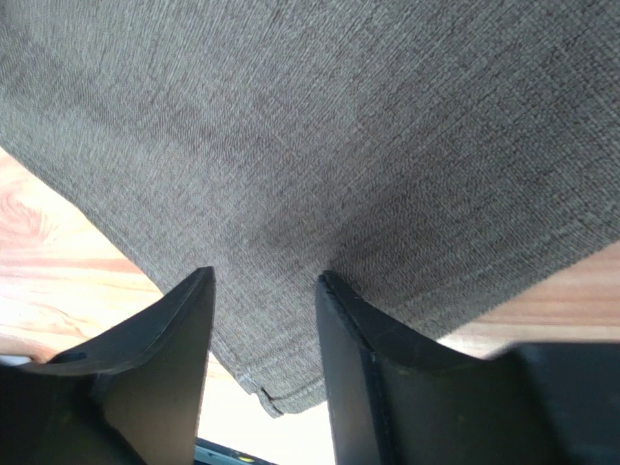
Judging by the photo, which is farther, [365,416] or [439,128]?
[439,128]

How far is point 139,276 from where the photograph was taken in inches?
8.35

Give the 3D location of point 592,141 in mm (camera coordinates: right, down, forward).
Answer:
(63, -20, 100)

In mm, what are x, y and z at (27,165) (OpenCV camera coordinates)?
(-145, -34, 198)

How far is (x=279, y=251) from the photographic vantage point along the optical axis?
156mm

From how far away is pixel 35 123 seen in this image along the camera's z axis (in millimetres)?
180

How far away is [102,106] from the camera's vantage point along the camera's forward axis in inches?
6.36

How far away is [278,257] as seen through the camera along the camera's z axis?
15.7cm

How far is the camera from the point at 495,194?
0.113m

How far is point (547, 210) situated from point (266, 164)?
0.082m

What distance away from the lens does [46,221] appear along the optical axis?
0.766 ft

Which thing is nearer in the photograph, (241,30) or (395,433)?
(395,433)

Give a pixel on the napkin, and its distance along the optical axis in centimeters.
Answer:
(323, 125), 12.6 centimeters

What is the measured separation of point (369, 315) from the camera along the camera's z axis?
0.331ft

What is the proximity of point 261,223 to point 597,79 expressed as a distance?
4.07 inches

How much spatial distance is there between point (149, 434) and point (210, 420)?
0.188 meters

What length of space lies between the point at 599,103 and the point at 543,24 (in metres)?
0.021

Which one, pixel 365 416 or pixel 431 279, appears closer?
pixel 365 416
